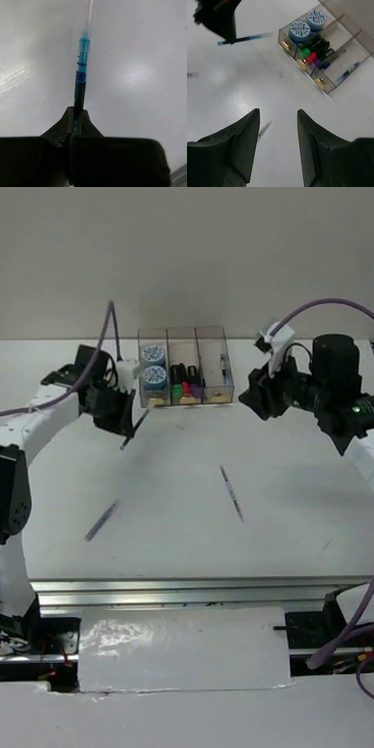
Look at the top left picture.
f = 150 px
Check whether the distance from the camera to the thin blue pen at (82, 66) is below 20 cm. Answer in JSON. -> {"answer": true}
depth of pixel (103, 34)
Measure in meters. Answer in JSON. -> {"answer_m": 0.212}
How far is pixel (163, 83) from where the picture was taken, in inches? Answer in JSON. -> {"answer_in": 10.5}
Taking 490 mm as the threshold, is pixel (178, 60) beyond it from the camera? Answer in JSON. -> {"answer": false}
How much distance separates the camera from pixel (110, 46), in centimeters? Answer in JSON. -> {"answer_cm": 22.0}
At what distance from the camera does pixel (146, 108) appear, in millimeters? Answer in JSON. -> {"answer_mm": 272}
